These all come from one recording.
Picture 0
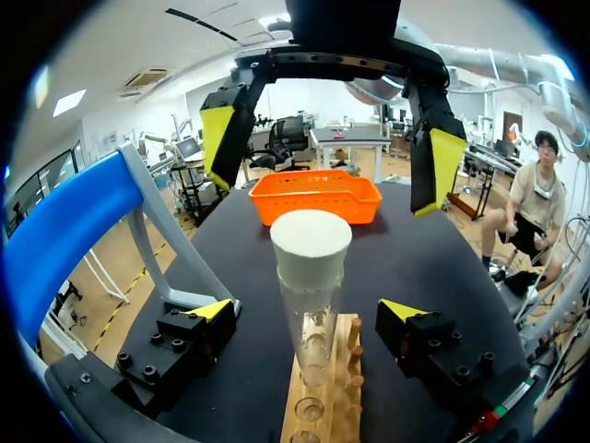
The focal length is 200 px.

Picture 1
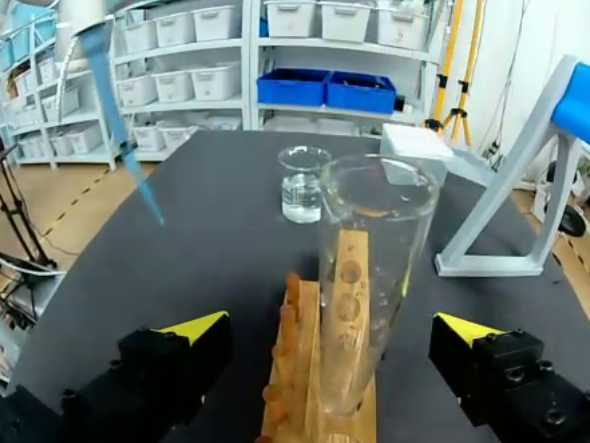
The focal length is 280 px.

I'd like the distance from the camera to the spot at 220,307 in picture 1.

26.7cm.

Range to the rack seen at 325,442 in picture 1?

15.1cm.

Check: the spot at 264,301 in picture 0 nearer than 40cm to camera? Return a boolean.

True

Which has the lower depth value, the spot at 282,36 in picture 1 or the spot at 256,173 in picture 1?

The spot at 256,173 in picture 1.

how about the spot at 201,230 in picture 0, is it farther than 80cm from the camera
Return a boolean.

False

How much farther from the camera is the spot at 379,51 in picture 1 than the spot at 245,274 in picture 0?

100.7cm.

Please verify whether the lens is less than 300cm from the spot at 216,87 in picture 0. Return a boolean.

False

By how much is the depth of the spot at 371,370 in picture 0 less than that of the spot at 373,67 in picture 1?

171.2cm.

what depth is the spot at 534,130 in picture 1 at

17.4cm.

